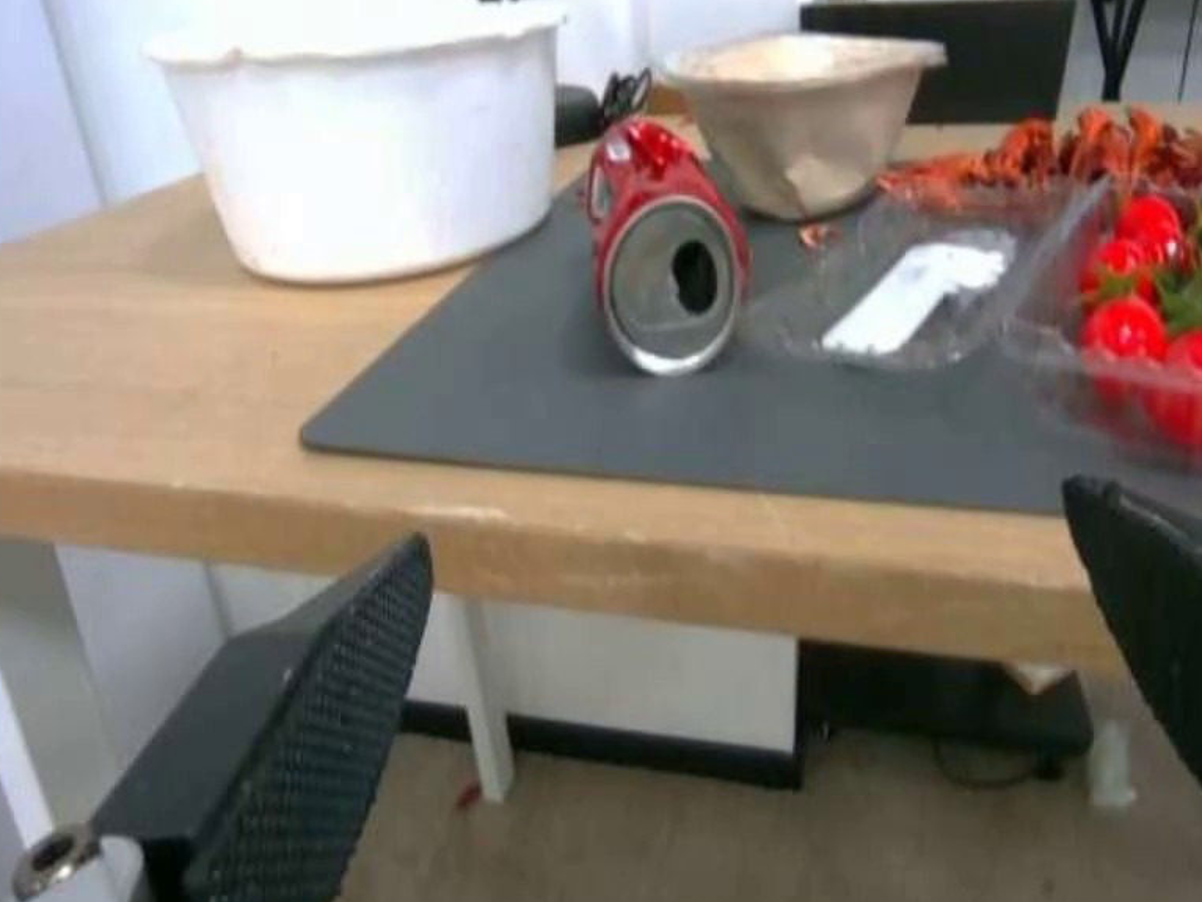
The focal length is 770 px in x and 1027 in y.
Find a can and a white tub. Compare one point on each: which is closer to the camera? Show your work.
Can: pixel (672, 242), depth ≈ 28.7 cm
White tub: pixel (363, 156), depth ≈ 37.5 cm
Compare the depths: 28.7 < 37.5
Closer to the camera: can
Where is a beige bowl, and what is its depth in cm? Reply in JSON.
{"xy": [802, 113], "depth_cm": 40.8}
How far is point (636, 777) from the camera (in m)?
1.180
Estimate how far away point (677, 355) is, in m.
0.304
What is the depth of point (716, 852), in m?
1.074
